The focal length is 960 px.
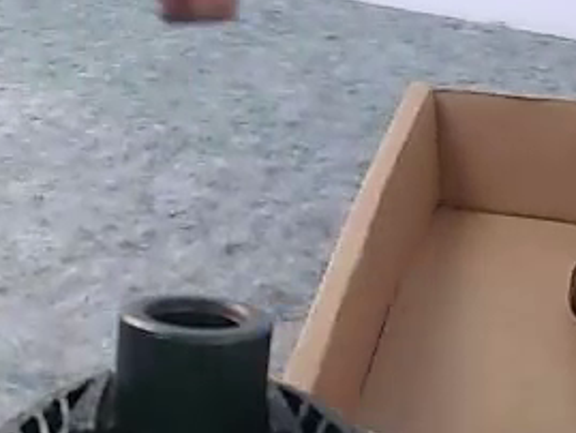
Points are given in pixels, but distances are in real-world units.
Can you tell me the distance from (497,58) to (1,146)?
0.681 ft

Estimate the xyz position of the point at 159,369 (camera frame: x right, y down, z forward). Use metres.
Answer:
(-0.015, 0.018, 0.110)

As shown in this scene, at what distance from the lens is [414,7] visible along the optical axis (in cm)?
46.2

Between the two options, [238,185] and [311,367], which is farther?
[238,185]

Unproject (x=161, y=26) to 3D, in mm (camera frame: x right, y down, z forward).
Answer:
(-58, -88, 443)

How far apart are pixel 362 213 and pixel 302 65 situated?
193 millimetres

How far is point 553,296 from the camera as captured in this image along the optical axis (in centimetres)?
26.3

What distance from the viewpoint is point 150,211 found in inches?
11.97

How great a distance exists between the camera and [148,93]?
0.38 m

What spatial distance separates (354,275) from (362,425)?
40 millimetres

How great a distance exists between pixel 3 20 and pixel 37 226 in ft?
0.63

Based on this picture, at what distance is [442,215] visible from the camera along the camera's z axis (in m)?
0.30

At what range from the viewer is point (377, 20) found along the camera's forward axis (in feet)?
1.48

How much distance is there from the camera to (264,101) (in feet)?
1.23

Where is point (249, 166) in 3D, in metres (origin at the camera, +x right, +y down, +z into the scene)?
(-0.013, -0.017, 0.330)

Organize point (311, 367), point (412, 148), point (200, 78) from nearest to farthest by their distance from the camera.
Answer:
point (311, 367)
point (412, 148)
point (200, 78)

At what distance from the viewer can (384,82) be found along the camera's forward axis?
389 millimetres

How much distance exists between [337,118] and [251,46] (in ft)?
0.27

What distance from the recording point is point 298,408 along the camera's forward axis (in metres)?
0.12

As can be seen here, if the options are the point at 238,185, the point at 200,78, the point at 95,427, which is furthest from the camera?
the point at 200,78

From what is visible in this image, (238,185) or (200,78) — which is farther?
(200,78)

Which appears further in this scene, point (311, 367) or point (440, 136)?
point (440, 136)

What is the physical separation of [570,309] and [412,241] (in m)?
0.04
